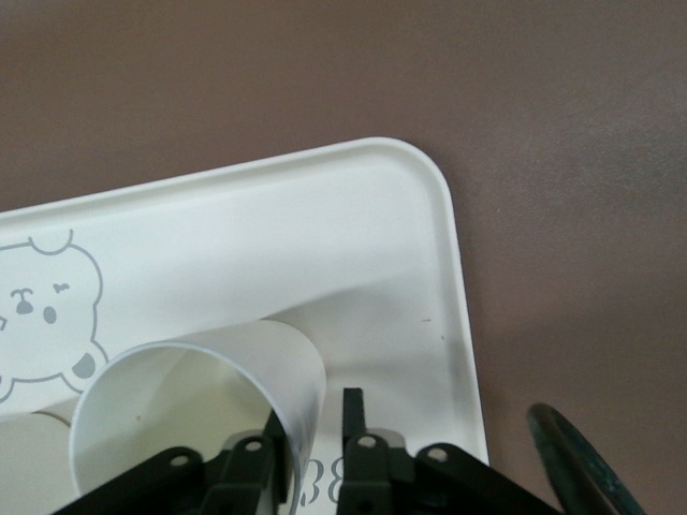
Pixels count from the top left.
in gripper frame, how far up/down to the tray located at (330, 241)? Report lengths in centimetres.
up by 6.4
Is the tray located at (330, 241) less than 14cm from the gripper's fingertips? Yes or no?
Yes.
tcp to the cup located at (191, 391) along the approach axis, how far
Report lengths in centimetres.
2.4
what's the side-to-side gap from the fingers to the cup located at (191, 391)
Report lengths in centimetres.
left by 5.9
